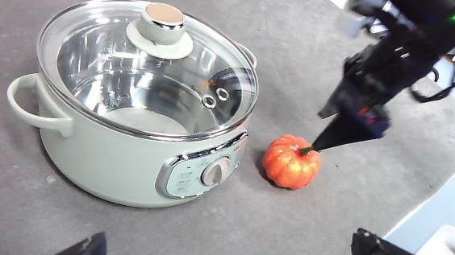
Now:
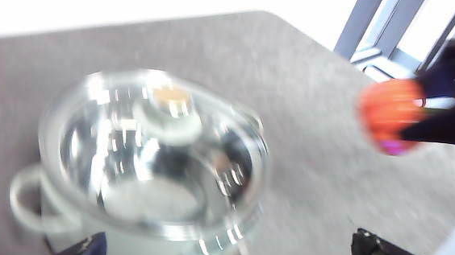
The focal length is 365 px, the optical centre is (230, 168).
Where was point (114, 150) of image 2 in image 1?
[111, 73]
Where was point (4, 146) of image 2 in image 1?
[9, 66]
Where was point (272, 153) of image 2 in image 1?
[268, 98]
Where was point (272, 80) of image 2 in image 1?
[277, 33]
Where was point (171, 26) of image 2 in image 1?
out of view
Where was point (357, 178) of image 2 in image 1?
hidden
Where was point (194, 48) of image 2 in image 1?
out of view
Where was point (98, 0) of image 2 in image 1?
out of view
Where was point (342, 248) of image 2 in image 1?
[325, 188]
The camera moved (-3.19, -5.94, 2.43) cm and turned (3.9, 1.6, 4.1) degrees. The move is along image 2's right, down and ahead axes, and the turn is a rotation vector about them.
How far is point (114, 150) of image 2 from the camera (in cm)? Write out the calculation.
In image 1: (111, 73)
Lens distortion: small
Without the rotation = (111, 73) rotated by (-3.9, -1.6, -4.1) degrees = (96, 107)
Parallax in y = 107 - 150 = -43 px
Pixels from centre = 107 - 168 = -61 px
Depth = (focal length * move down - pixels from centre * move ahead) / parallax = (365 * (-5.94) - (-61) * 2.43) / (-43) = (-2168.1 - (-148.23)) / (-43) = -2019.87 / (-43) = 47.0 cm
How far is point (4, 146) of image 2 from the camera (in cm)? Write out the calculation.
In image 1: (9, 66)
Lens distortion: small
Without the rotation = (9, 66) rotated by (-3.9, -1.6, -4.1) degrees = (-8, 107)
Parallax in y = 107 - 146 = -39 px
Pixels from centre = 107 - 168 = -61 px
Depth = (focal length * move down - pixels from centre * move ahead) / parallax = (365 * (-5.94) - (-61) * 2.43) / (-39) = (-2168.1 - (-148.23)) / (-39) = -2019.87 / (-39) = 51.8 cm
